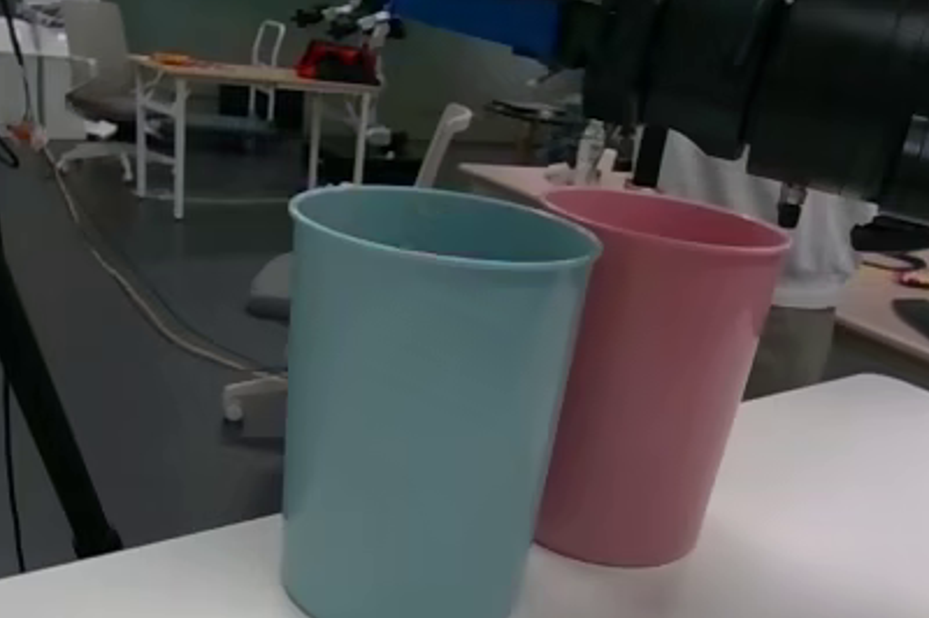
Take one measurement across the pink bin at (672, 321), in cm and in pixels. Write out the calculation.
True size ≈ 23.6 cm
Edge pixels: (583, 559), (673, 201)
Size in pixels = sqrt((673 - 583)^2 + (559 - 201)^2) = 369 px
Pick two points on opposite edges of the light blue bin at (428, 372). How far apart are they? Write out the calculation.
True size ≈ 12.6 cm
Edge pixels: (289, 413), (555, 422)
Size in pixels = sqrt((555 - 289)^2 + (422 - 413)^2) = 266 px
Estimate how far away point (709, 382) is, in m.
0.51
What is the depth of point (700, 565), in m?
0.57
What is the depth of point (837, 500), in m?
0.70
